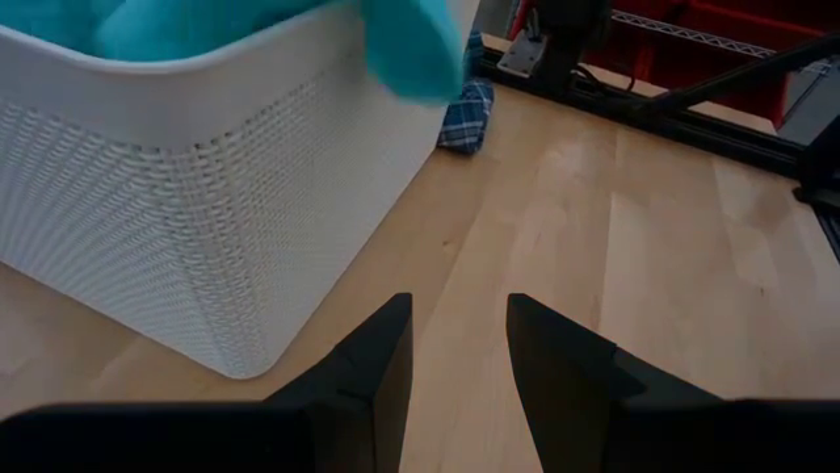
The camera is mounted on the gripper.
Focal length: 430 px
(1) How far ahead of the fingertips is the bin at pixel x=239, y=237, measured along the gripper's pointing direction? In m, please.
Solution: The bin at pixel x=239, y=237 lies ahead of the gripper tips, along the gripper axis, by 0.074 metres.
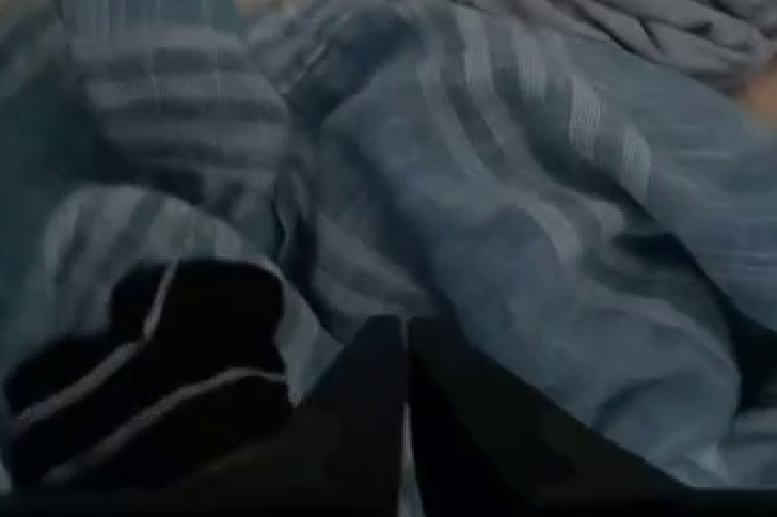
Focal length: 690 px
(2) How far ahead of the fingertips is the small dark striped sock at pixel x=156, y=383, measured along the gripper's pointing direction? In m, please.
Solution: The small dark striped sock at pixel x=156, y=383 lies ahead of the gripper tips, along the gripper axis, by 0.072 metres.
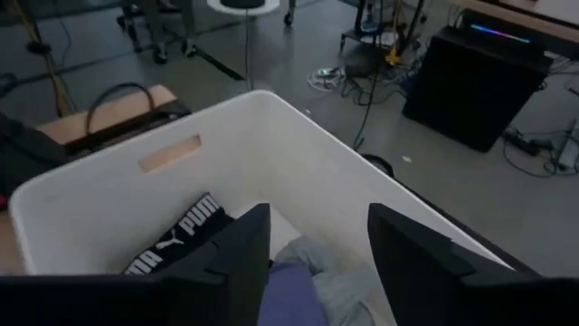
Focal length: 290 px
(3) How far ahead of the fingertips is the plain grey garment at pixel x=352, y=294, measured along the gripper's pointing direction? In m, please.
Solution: The plain grey garment at pixel x=352, y=294 lies ahead of the gripper tips, along the gripper axis, by 0.159 metres.
